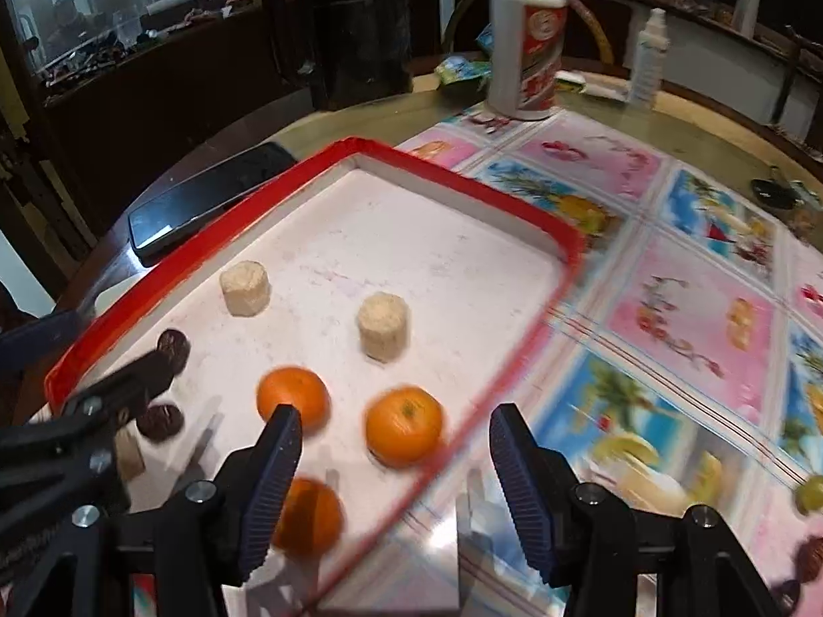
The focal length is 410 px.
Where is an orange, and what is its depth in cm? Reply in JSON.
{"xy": [403, 423], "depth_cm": 16.4}
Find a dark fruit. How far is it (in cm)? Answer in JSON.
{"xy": [158, 423], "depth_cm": 18.2}
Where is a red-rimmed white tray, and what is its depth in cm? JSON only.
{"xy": [363, 218], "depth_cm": 28.9}
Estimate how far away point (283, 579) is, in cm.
14.9
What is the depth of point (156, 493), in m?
0.17
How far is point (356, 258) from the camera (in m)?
0.26
